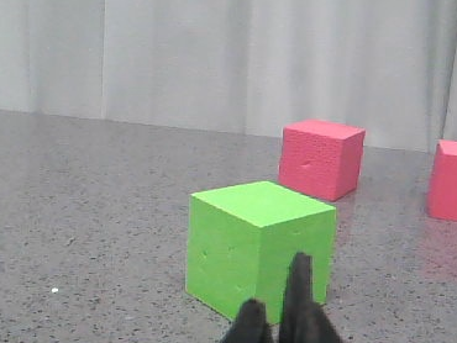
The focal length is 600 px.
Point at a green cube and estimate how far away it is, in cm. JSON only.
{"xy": [250, 228], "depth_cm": 30.8}
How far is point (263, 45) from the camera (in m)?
0.755
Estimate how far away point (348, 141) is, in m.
0.546
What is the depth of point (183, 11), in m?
0.740
